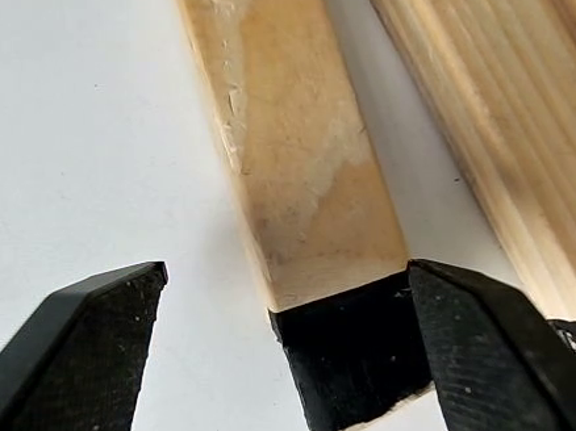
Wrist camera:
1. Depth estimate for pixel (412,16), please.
4.9 inches
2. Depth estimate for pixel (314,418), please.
3.9 inches
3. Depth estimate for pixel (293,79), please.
4.4 inches
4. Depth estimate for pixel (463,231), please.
5.5 inches
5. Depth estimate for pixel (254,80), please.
4.4 inches
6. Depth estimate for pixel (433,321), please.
3.4 inches
